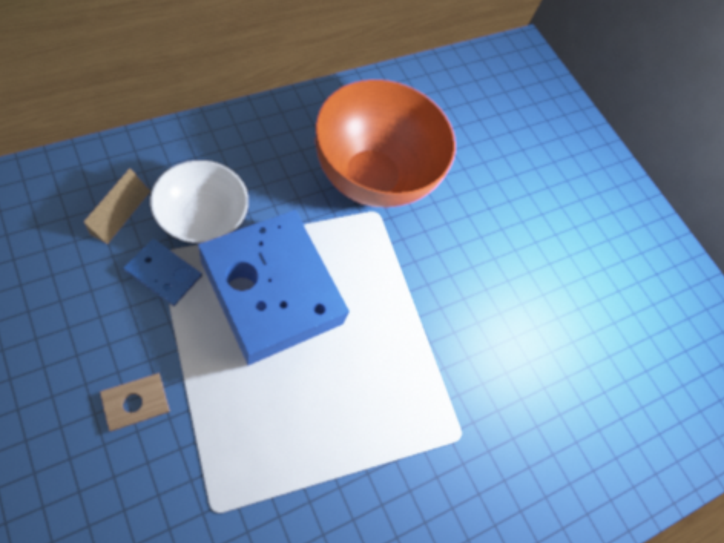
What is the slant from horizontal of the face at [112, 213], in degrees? approx. 50 degrees
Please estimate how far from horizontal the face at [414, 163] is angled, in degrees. approx. 39 degrees
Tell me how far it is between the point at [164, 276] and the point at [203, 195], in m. approx. 0.16 m
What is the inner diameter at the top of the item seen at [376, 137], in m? approx. 0.23 m
